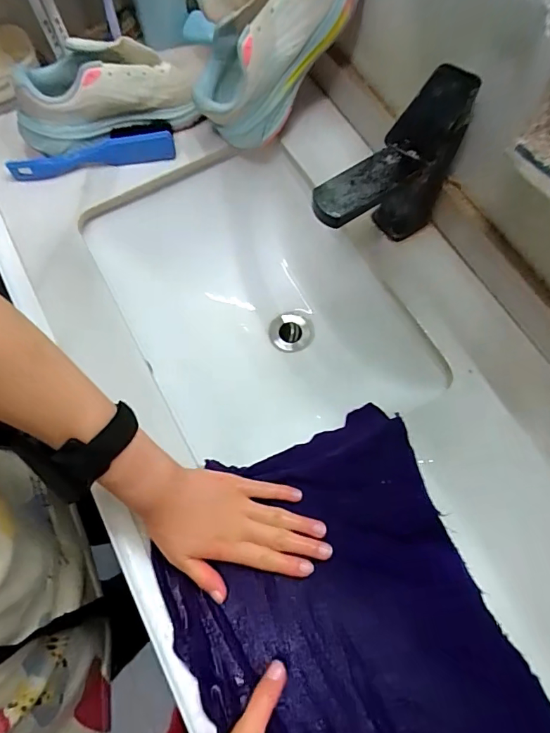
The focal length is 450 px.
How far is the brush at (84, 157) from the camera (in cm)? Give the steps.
Opposite edges: (5, 166), (174, 140)
Real size parallel to the image plane: about 21.1 cm
Apparent size = sqrt((174 - 5)^2 + (166 - 140)^2) = 171 px
Distance from the camera = focal length * real size / apparent size = 450 * 21.1 / 171 = 55.5 cm
